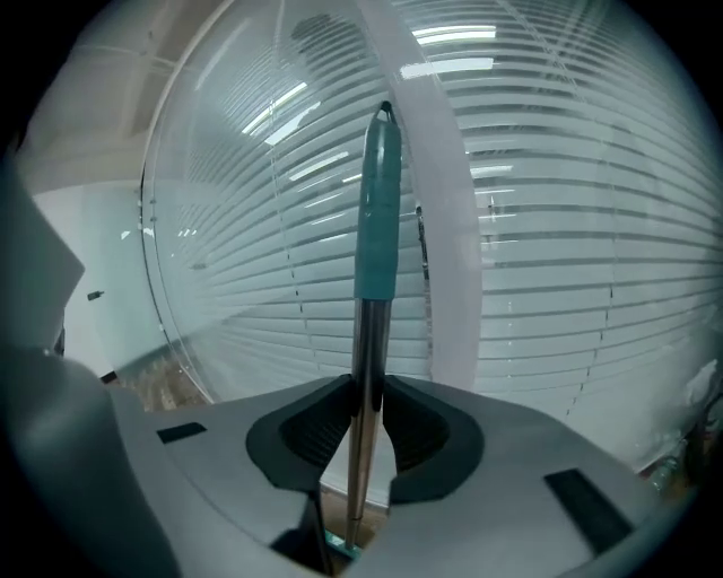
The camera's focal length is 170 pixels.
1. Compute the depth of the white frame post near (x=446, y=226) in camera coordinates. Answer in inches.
4.5 in.
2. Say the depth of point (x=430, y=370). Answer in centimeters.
15.1 cm.
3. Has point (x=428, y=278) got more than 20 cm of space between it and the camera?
No.
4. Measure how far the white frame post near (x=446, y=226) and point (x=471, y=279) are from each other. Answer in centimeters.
4.4 cm.
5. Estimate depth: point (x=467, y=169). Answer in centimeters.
9.5 cm.
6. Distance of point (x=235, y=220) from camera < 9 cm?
No.
